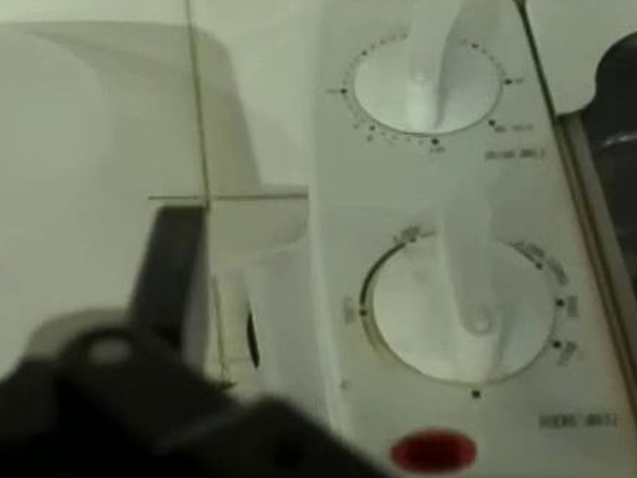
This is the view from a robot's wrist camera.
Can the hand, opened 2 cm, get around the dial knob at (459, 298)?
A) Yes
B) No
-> B
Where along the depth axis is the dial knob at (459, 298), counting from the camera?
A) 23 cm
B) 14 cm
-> A
